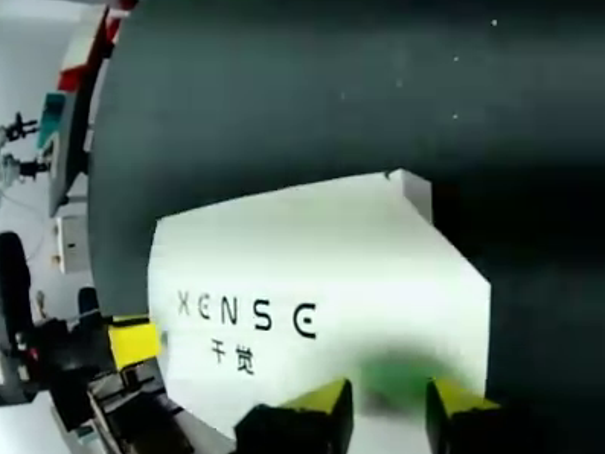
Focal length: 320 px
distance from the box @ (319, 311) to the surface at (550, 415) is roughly 0.128m
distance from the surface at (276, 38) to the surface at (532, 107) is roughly 0.182m
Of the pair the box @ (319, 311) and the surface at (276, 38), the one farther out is the surface at (276, 38).
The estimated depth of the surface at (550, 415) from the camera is 0.100m.
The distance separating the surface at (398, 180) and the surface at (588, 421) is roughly 0.154m.
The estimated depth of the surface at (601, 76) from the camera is 0.085m.
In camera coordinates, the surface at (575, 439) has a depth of 0.089m.
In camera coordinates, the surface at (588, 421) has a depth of 0.086m.
